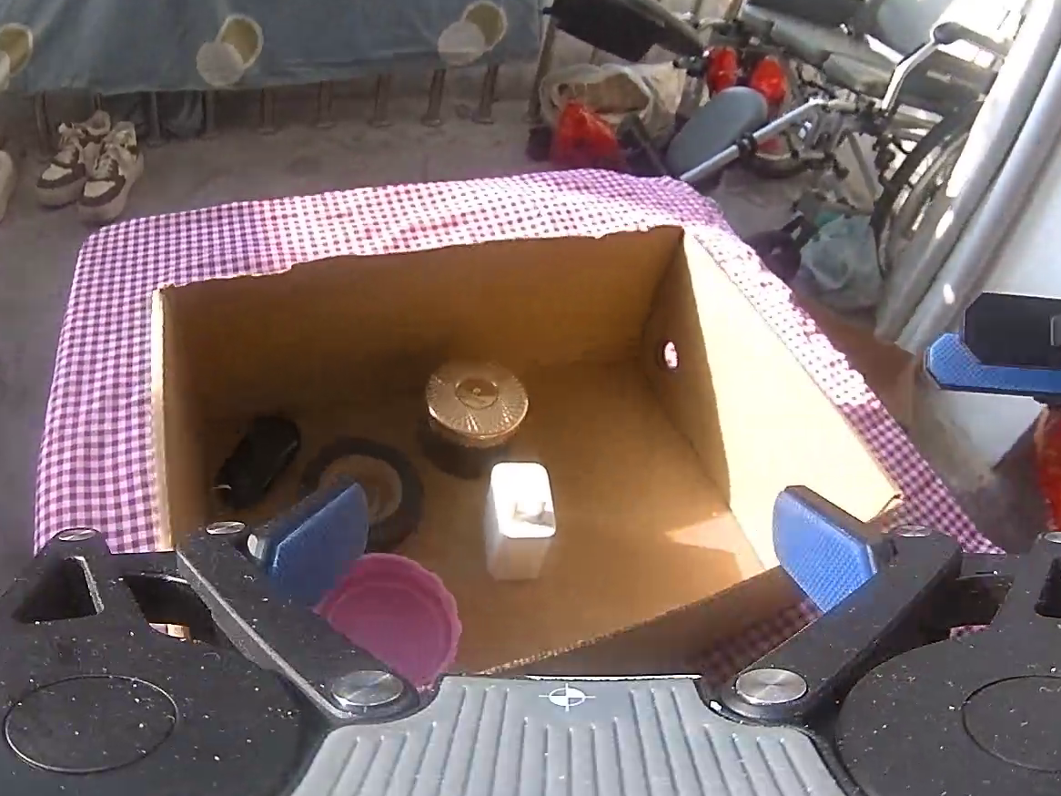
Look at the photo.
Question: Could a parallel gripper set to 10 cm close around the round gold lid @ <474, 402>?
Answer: Yes.

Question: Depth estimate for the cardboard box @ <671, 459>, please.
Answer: 39.8 cm.

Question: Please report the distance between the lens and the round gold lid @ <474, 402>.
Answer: 34.8 cm.

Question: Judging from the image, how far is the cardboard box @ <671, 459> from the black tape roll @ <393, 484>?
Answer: 16.3 cm.

